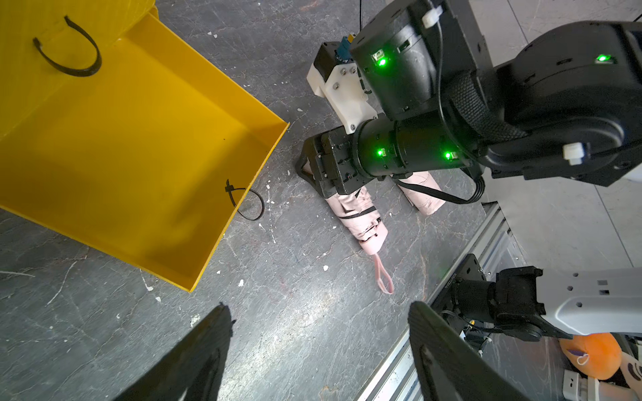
Q: Which of pixel (305, 243) and pixel (413, 19) is at the front, depth-wise?
A: It's pixel (413, 19).
Q: is the camera less than 300 mm away from pixel (395, 21)
(Y/N)
A: Y.
Q: What's the distance to pixel (582, 285) from the camera position?
A: Maybe 273 mm.
Q: Camera-to-pixel (530, 299) range?
A: About 308 mm.
Q: If I'm looking through this camera, how far away is pixel (243, 285)?
A: Its depth is about 257 mm.
Q: So how far away from us is pixel (497, 153) in this picture?
A: Estimated at 147 mm.
